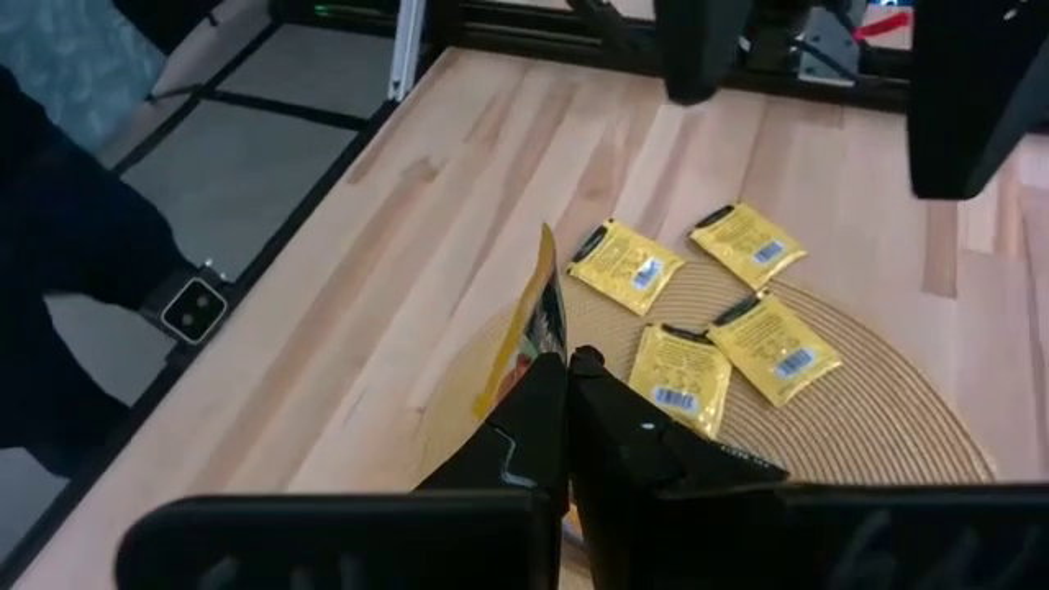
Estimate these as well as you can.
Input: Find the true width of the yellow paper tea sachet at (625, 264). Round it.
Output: Approximately 7 centimeters.
